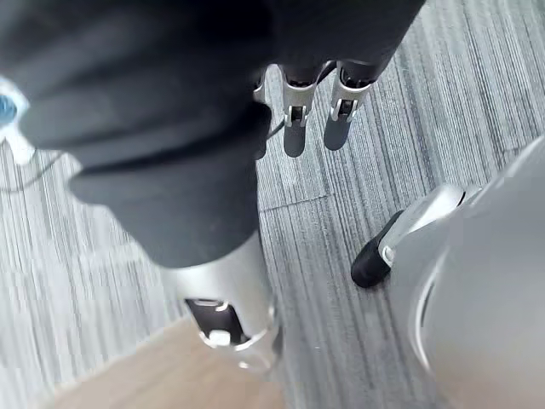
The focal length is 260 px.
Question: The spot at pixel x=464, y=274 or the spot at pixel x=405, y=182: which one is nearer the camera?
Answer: the spot at pixel x=464, y=274

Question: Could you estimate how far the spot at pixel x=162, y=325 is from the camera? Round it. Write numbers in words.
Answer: seventy-nine centimetres

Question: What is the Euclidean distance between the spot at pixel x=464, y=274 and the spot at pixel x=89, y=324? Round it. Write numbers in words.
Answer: one hundred ten centimetres

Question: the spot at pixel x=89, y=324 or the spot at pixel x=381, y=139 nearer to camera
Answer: the spot at pixel x=381, y=139

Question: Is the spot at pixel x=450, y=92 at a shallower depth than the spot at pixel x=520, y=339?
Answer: no

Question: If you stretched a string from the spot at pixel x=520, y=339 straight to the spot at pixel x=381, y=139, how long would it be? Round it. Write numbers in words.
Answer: fifty-four centimetres

